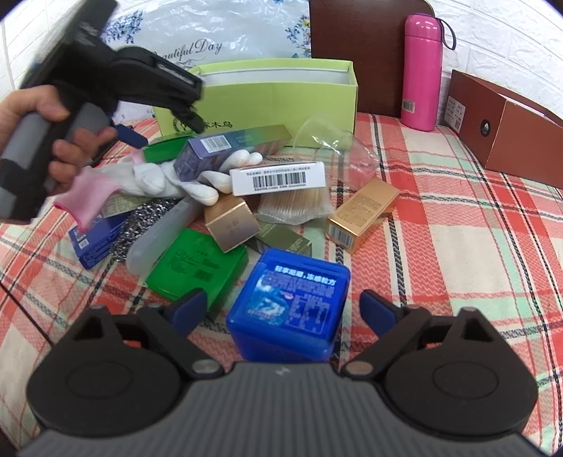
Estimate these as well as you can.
Q1. the depth at the blue tub seen at [292, 309] (cm)?
A1. 12.3

Q2. Of the white barcoded carton seen at [278, 179] and the gold carton seen at [362, 214], which one is farther from the camera?
A2. gold carton

Q3. Figure out whether the spot at pixel [136, 330] or the spot at pixel [501, 296] is nearer the camera.
A3. spot at pixel [136, 330]

Q4. Estimate the distance from the camera to the spot at pixel [162, 81]. Give it in cm.
A4. 16.1

Q5. Checking: how far is the blue tub seen at [292, 309] from the white barcoded carton seen at [278, 179] (cm)?
A5. 9.3

